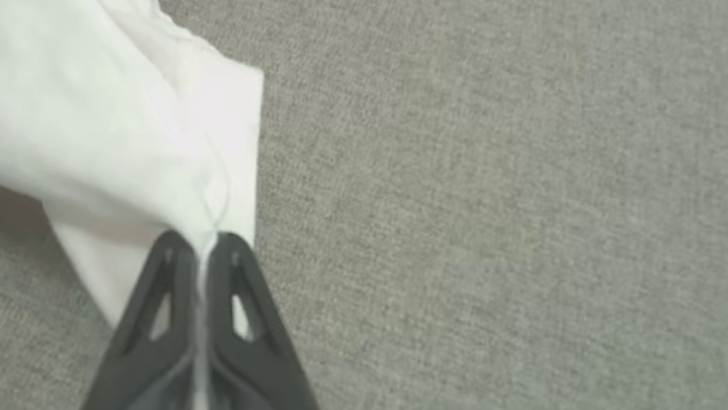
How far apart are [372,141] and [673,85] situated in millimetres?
104

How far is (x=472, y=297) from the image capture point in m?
0.172

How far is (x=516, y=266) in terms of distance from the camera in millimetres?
180

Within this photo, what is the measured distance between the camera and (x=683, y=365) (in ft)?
0.598

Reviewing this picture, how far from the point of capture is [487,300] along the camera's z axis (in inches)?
6.81

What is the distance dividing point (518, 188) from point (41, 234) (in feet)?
0.395

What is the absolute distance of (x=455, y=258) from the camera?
0.176 metres

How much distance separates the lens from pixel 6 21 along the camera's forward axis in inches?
4.48

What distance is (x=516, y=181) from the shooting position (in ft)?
0.638

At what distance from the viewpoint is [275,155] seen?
0.174m

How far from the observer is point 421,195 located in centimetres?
18.3

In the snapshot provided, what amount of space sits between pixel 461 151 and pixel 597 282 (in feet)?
0.147

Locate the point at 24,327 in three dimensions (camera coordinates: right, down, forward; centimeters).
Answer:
(-7.0, 2.6, 13.4)

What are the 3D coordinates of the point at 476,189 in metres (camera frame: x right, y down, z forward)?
(0.027, -0.004, 0.189)

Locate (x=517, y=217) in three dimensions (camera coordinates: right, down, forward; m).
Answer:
(0.036, 0.003, 0.188)
